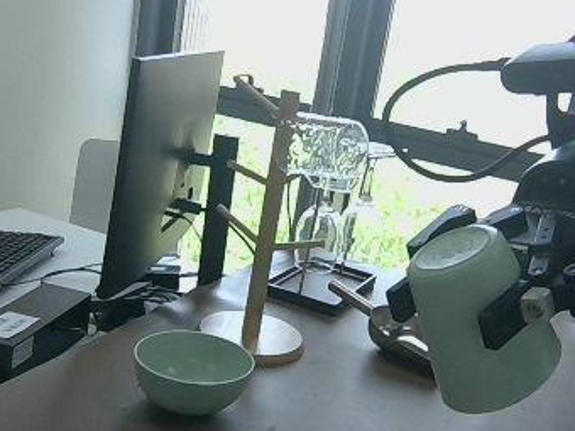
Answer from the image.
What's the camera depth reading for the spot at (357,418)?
approximately 80.9 cm

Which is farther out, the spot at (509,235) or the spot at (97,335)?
the spot at (97,335)

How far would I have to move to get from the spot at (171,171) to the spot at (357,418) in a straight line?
approximately 45.0 cm

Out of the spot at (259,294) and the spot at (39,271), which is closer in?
the spot at (259,294)

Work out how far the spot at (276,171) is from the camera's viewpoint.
approximately 84.0 cm

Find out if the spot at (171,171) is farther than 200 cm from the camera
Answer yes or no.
no

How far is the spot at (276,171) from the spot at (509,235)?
approximately 40.5 cm

